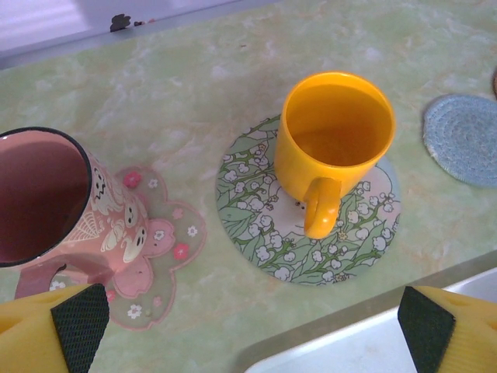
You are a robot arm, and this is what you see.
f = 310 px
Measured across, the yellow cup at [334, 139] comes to 7.2 cm.
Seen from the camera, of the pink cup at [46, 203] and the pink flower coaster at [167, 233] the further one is the pink flower coaster.
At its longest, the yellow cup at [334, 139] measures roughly 11.2 cm.
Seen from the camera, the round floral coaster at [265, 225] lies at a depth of 29.0 cm.
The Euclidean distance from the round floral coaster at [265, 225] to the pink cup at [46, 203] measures 18.9 cm.
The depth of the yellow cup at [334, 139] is 30.1 cm.
